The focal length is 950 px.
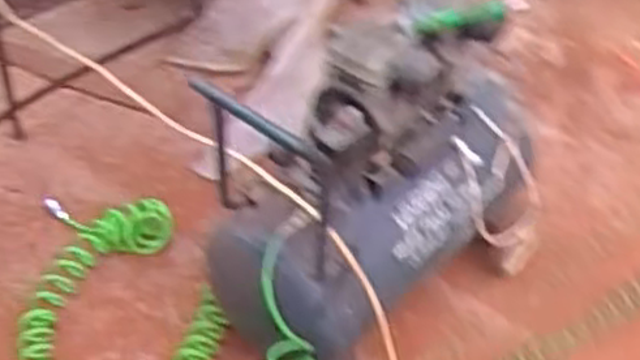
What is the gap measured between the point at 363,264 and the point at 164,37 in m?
1.010

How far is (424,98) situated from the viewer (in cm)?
138.5

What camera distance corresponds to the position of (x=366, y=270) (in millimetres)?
1498

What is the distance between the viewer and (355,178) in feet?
4.851

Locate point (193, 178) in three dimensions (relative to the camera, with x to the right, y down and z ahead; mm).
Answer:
(-259, -4, 1931)

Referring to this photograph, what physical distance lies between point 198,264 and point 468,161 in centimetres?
56.0

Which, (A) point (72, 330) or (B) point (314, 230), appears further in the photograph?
(A) point (72, 330)

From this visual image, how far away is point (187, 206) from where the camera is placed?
184.6 centimetres

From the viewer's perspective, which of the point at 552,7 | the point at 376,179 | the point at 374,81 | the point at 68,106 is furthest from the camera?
the point at 552,7

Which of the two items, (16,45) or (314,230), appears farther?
(16,45)

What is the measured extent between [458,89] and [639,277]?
0.538 m

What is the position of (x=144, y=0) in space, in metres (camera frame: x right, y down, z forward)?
(-0.461, -0.469, 2.453)

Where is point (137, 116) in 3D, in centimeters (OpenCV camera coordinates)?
(-39.8, -13.8, 204.9)

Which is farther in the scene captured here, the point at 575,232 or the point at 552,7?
the point at 552,7

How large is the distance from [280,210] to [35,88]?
1.067 metres

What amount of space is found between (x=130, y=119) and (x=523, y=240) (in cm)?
88.4

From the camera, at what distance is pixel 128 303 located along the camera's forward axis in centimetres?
176.3

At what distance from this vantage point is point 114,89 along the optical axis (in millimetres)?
2063

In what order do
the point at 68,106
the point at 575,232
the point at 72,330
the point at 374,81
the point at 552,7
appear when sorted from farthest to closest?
the point at 552,7 → the point at 68,106 → the point at 575,232 → the point at 72,330 → the point at 374,81

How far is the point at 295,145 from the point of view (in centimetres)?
117.7

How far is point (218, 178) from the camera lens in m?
1.946

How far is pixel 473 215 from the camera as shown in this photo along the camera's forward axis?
1615 mm

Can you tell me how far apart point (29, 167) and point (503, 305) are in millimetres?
1015
